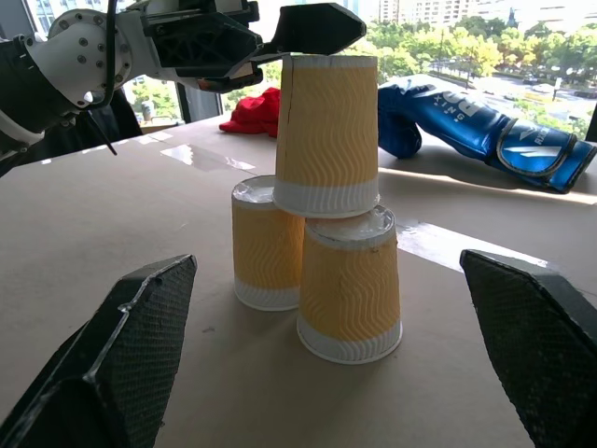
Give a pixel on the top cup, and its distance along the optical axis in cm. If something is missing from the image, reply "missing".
(325,135), 20 cm
